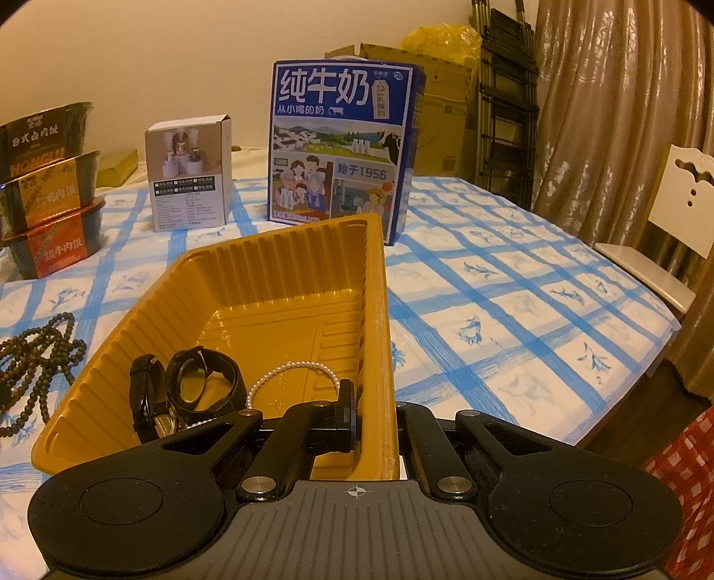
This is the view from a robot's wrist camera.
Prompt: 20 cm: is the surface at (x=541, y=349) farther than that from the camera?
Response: yes

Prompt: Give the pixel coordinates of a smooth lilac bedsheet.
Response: not in frame

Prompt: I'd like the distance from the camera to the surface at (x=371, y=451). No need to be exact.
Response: 9 cm

